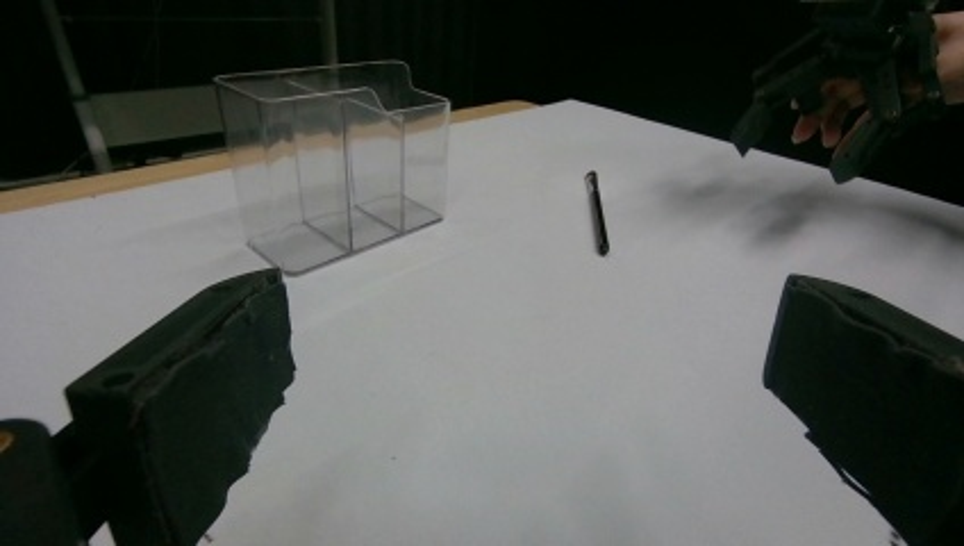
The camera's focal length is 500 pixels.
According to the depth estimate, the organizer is 269 mm from the camera.
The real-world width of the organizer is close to 133 mm.
